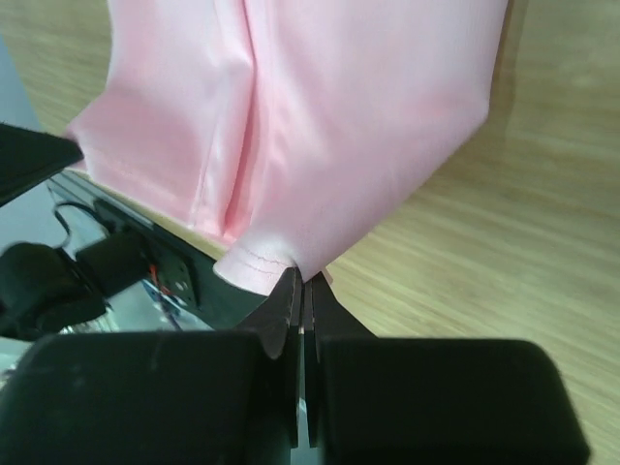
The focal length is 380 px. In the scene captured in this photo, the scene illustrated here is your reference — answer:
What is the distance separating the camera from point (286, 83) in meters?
0.190

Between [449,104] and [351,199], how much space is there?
0.172 ft

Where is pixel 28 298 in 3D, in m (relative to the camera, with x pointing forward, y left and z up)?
(0.329, 0.248, -0.059)

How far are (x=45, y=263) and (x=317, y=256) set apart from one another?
0.329m

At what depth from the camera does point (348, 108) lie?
6.93 inches

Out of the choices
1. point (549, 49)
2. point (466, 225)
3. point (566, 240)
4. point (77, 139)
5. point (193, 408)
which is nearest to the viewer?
point (193, 408)

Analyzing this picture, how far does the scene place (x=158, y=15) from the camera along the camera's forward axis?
0.741ft

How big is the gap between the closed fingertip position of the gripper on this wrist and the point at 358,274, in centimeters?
8.9

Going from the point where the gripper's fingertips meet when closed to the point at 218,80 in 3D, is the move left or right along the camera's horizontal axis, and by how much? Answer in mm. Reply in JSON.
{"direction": "left", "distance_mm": 51}

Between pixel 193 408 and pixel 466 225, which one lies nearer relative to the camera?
pixel 193 408

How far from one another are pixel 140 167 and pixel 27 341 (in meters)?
0.226

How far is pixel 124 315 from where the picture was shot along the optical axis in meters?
0.692

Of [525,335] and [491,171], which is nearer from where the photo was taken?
[491,171]

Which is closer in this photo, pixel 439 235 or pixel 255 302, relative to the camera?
pixel 439 235

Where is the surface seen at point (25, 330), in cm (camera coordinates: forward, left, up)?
(33.0, 25.2, -8.7)

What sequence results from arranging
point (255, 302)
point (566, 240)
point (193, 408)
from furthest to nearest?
point (255, 302) → point (566, 240) → point (193, 408)

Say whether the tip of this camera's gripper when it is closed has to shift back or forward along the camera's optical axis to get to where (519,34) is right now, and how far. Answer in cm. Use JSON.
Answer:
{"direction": "back", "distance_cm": 2.4}

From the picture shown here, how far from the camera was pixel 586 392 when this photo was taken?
168 millimetres

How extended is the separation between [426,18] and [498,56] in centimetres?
2.9

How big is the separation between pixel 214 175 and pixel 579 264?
19.4 cm

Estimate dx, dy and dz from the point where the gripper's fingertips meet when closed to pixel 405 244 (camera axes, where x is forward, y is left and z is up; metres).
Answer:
(0.049, -0.052, 0.011)

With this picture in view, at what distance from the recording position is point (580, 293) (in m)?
0.150

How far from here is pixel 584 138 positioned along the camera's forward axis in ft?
0.415

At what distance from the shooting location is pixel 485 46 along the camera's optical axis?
129 millimetres

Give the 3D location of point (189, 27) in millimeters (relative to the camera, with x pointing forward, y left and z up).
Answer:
(217, 71, 118)

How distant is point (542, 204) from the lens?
0.145m

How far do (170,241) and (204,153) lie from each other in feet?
0.605
